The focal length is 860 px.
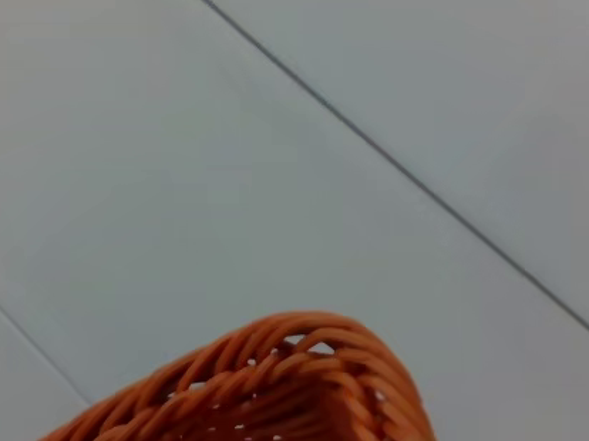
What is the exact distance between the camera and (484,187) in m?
0.470

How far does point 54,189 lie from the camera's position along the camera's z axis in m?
0.524

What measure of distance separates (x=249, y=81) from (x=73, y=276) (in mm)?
154

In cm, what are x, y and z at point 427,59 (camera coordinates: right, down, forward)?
(7.4, -9.0, 49.3)

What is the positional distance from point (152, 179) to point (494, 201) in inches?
7.65

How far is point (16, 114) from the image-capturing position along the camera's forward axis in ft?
1.760

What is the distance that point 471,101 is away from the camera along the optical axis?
19.03 inches

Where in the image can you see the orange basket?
(353, 387)

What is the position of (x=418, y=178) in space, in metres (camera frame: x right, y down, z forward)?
(0.068, -0.023, 0.475)

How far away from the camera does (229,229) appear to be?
491mm

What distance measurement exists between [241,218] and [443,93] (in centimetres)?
13.2

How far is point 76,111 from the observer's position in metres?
0.527

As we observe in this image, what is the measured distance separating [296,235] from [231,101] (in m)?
0.089

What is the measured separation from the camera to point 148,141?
0.512m

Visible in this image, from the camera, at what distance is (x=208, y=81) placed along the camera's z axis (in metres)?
0.514
